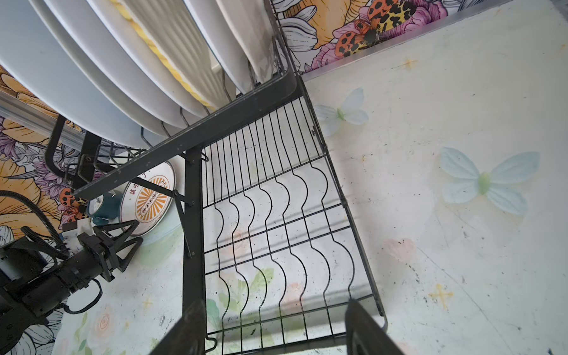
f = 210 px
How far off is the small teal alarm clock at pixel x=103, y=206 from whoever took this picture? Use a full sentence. Relative to the camera, the small teal alarm clock at pixel x=103, y=206 sits at a depth of 0.540 metres.
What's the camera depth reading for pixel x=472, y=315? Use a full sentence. Measured from the camera, pixel x=472, y=315 is 0.254 metres away.
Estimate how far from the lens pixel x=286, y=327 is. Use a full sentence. The photo places pixel x=286, y=327 at a depth of 0.314 metres.
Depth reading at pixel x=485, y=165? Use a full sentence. The scene depth at pixel x=485, y=165 is 0.310 metres.
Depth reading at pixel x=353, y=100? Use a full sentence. From the lens, pixel x=353, y=100 is about 0.429 metres away.
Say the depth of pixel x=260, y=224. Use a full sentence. The camera sees pixel x=260, y=224 at a depth of 0.391 metres.
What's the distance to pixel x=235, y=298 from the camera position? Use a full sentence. From the lens, pixel x=235, y=298 is about 0.360 metres away.
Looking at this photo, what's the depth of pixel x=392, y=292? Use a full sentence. The camera is separated from pixel x=392, y=292 by 0.290 metres.
